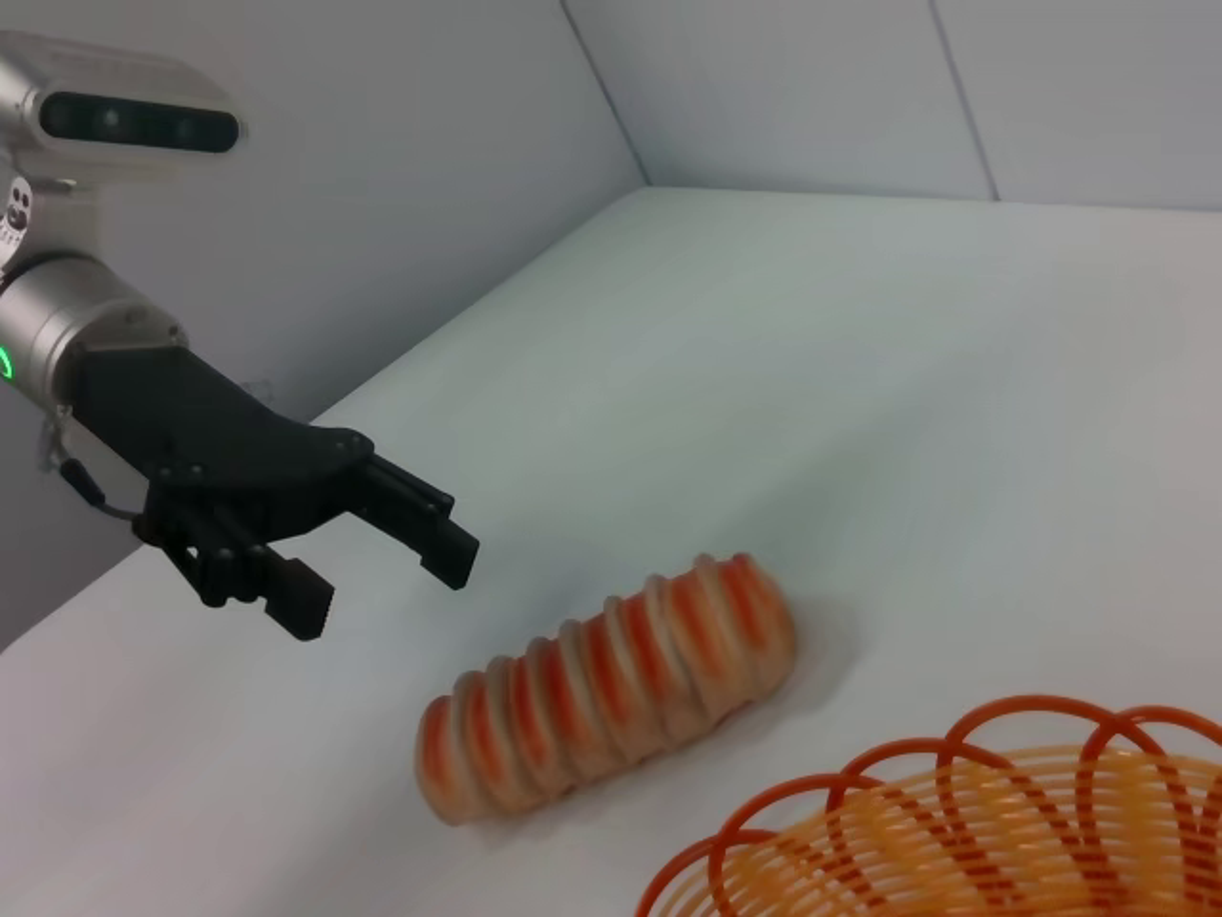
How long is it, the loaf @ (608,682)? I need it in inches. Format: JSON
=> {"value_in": 5.7}
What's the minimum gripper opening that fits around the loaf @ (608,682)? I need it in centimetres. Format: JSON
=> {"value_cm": 5.9}
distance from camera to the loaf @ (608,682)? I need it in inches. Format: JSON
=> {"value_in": 15.8}
